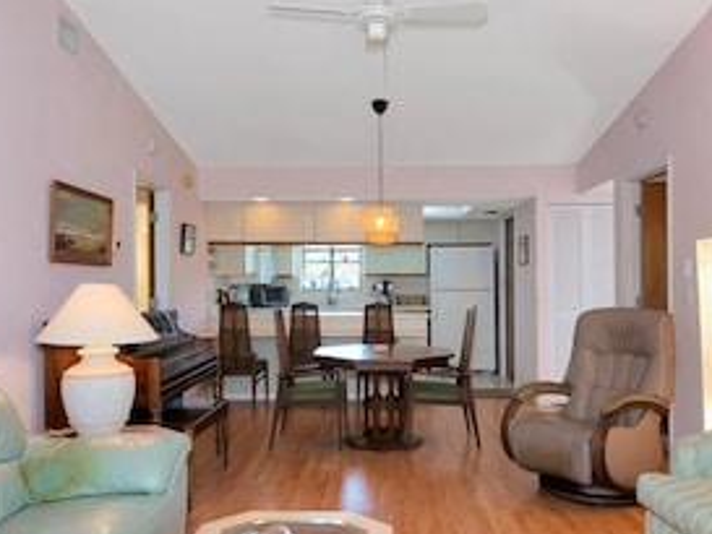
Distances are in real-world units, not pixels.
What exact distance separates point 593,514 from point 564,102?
10.4 feet

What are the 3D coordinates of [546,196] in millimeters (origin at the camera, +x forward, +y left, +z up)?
(6634, -1846, 666)

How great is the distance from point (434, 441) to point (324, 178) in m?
2.80

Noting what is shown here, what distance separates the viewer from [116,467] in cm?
262

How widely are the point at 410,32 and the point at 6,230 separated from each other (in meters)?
2.68

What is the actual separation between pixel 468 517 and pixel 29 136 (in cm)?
300

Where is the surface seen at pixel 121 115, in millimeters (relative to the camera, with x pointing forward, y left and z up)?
(4868, 1594, 1024)

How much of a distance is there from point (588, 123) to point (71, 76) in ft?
12.9

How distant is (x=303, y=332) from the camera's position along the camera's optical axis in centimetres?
596

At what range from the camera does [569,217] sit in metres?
6.67

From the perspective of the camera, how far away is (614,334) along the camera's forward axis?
4.09m

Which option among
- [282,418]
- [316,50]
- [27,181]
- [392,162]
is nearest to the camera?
[27,181]

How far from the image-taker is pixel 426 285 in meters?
8.67

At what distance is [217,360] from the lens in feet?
17.2

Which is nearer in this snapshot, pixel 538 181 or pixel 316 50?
pixel 316 50

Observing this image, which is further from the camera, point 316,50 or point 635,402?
point 316,50

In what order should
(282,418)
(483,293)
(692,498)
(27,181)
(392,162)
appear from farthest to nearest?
(483,293) > (392,162) > (282,418) > (27,181) > (692,498)

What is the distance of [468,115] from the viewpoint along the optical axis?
5.63m

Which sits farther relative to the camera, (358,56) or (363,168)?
(363,168)

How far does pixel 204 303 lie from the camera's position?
6846 mm

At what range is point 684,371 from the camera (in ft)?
14.4

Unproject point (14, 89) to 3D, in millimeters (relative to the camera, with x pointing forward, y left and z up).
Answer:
(3475, 1647, 851)

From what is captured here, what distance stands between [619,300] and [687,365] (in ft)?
4.65
